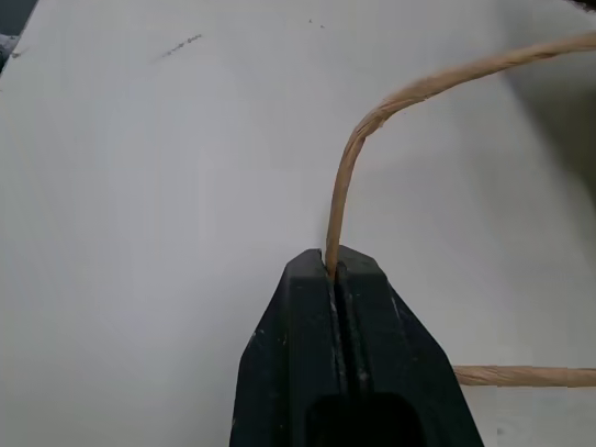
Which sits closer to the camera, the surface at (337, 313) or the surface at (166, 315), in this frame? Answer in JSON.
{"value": "surface at (337, 313)"}
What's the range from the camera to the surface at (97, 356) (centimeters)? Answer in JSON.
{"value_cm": 9.0}
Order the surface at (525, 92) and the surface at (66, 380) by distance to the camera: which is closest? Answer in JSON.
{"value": "surface at (66, 380)"}
